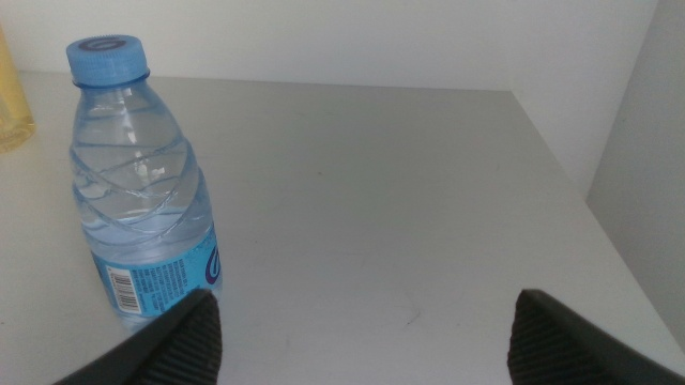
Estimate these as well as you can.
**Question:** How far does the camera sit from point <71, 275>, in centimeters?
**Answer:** ~31.8 cm

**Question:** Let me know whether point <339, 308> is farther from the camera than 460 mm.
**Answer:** no

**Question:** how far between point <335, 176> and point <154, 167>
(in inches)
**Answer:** ~8.6 in

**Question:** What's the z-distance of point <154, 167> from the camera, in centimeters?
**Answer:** ~22.6 cm

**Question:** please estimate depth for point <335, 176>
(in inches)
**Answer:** ~16.9 in

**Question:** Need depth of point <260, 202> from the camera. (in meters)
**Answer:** ~0.393 m

